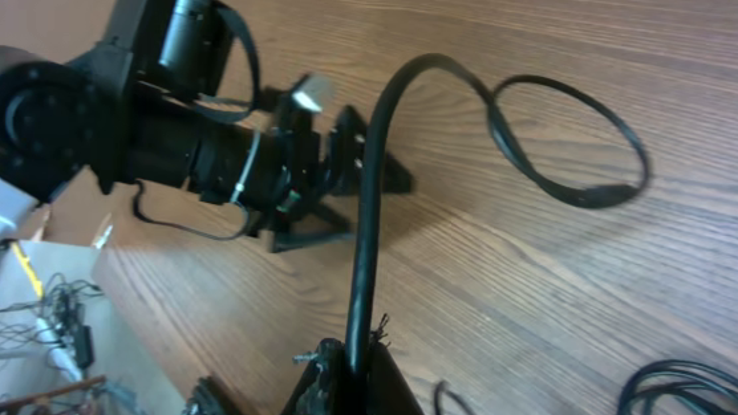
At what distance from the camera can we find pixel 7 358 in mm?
2595

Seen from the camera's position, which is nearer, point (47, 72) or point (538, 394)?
point (47, 72)

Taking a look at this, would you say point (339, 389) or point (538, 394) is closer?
point (339, 389)

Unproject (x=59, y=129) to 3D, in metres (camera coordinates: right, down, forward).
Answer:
(-0.160, -0.040, 0.218)

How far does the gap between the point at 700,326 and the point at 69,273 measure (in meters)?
3.021

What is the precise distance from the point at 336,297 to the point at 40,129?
0.376 meters

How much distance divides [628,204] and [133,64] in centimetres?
40.8

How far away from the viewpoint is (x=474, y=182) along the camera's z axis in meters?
0.469

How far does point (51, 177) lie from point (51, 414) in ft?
6.956

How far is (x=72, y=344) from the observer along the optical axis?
229.4cm

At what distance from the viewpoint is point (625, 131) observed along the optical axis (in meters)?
0.403

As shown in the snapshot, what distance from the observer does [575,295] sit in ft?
1.309

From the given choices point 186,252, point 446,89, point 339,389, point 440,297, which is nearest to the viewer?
point 339,389

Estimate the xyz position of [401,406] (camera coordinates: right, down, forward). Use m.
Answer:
(0.005, 0.030, 0.064)

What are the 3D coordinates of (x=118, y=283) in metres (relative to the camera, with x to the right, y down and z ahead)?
(-0.461, 0.140, 0.784)

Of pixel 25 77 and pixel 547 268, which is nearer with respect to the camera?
pixel 25 77

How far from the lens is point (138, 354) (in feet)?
6.626

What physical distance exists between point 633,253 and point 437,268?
0.607 ft

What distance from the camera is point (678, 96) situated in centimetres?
38.7

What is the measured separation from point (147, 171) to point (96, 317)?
2483mm

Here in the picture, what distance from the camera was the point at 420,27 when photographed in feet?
1.792

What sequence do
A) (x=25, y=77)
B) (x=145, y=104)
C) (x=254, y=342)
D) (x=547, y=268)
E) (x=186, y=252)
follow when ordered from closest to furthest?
(x=25, y=77) < (x=145, y=104) < (x=547, y=268) < (x=254, y=342) < (x=186, y=252)

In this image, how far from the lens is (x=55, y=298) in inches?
99.36
